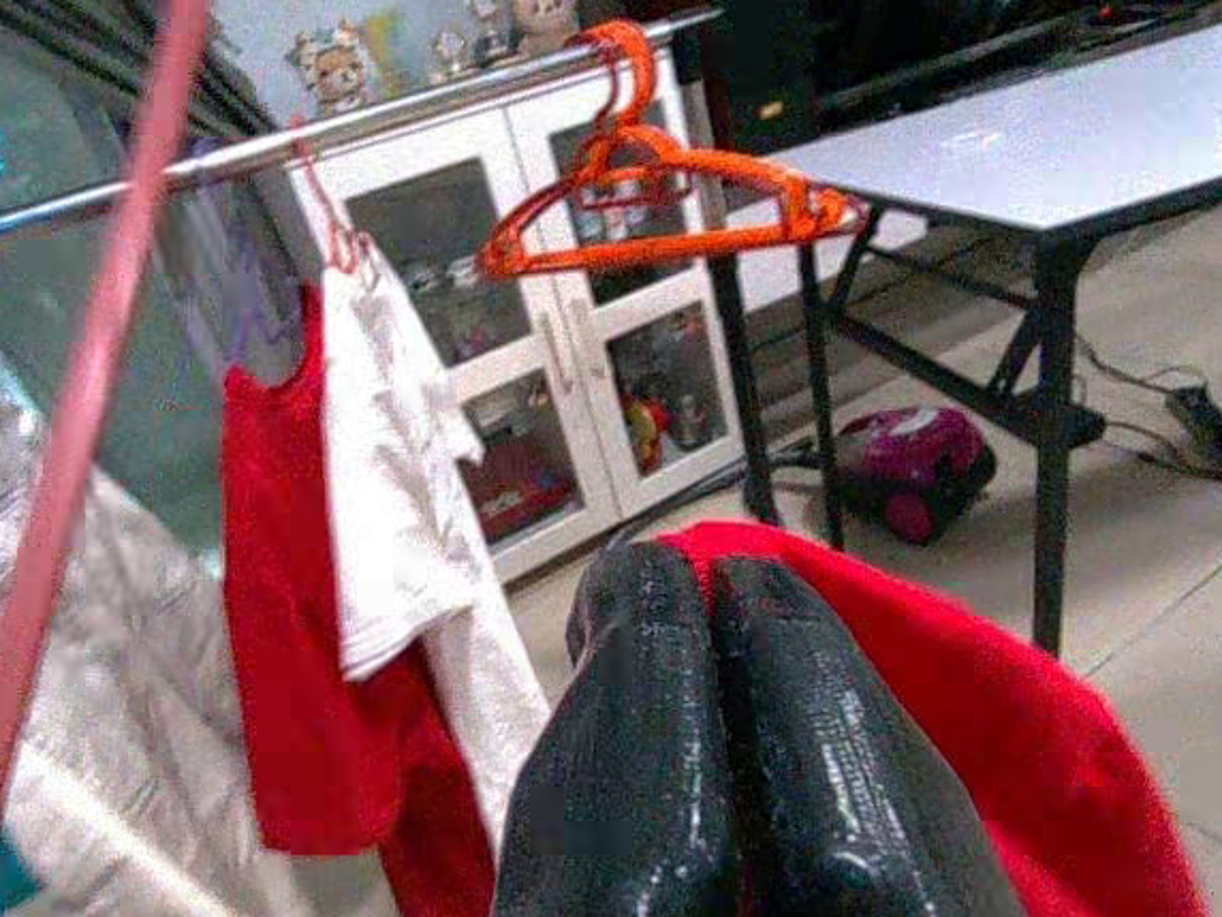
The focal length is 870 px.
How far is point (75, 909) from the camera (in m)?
0.51
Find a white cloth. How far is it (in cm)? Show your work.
Location: (411, 556)
Endpoints: (338, 272), (466, 762)
Size in the image = √((466 − 338)² + (762 − 272)²) = 506 px
True size ≈ 37.9 cm
Depth = focal length × true size / size in the image = 870 × 37.9 / 506 = 65.2 cm
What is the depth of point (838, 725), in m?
0.06
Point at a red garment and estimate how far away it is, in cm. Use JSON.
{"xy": [985, 674], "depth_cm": 11.1}
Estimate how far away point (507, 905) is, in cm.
6.0
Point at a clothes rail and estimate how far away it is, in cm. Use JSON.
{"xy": [240, 159], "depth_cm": 58.6}
